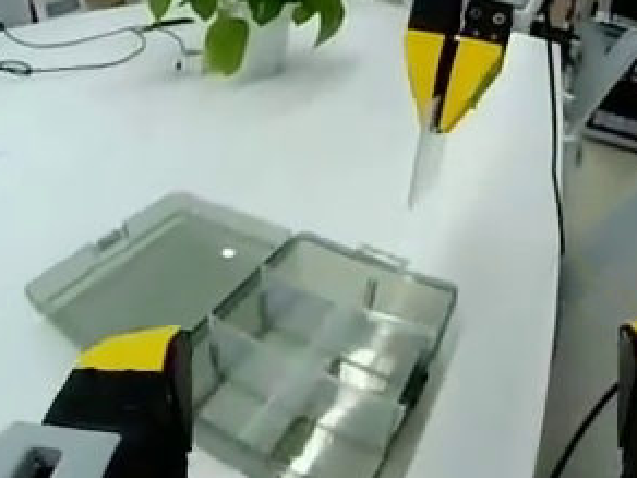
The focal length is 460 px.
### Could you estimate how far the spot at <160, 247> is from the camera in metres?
Maybe 0.321 m.

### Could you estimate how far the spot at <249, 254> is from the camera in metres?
Maybe 0.322 m.

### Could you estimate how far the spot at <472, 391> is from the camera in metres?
Maybe 0.267 m.

